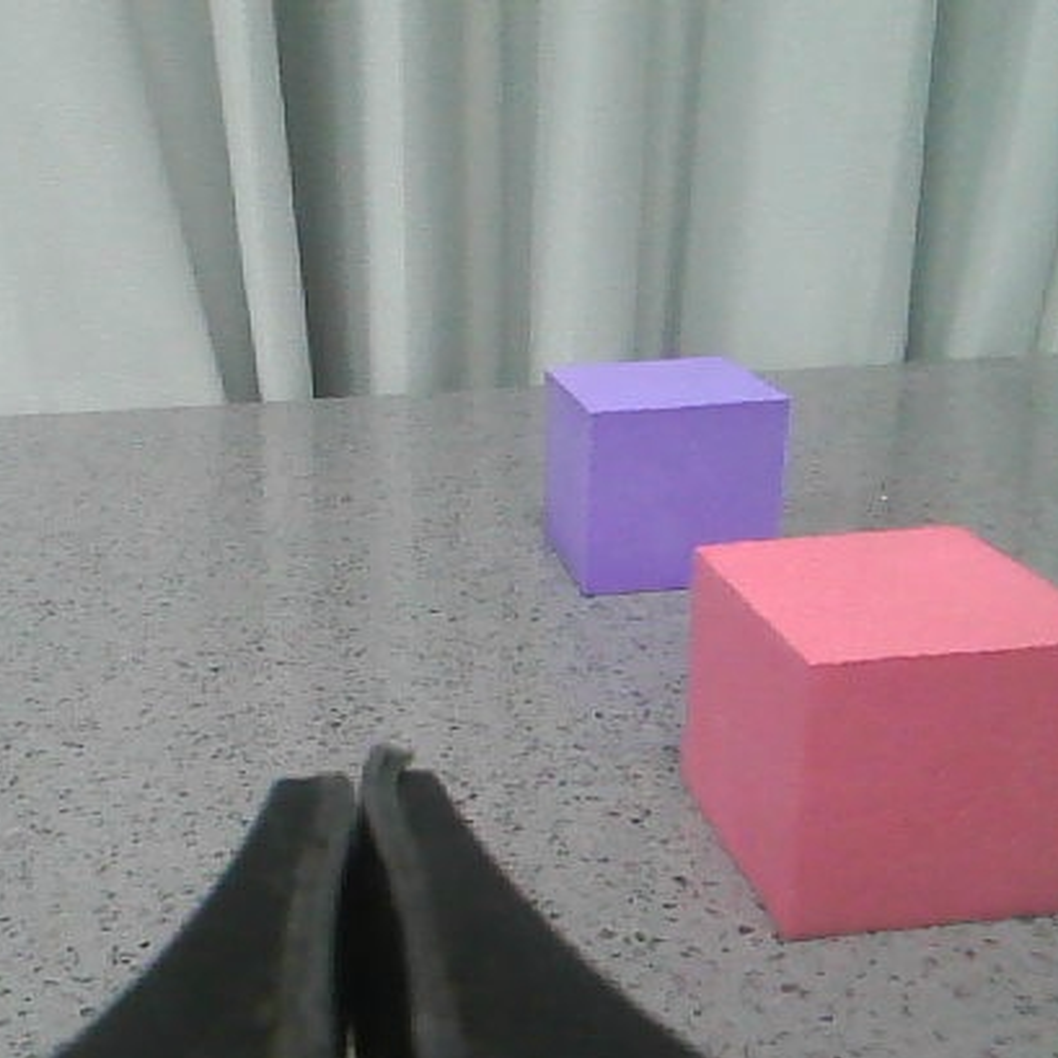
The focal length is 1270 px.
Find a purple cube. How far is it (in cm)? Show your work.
Location: (660, 472)
Edges: (547, 475), (785, 475)
Apparent span = 785 − 547 = 238 px
Physical span ≈ 7.6 cm
Depth = focal length × physical span / apparent span = 1270 × 7.6 / 238 = 40.6 cm
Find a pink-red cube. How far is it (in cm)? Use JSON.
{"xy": [893, 728], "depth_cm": 22.6}
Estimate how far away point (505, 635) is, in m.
0.373
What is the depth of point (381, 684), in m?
0.347
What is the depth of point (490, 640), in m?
0.370
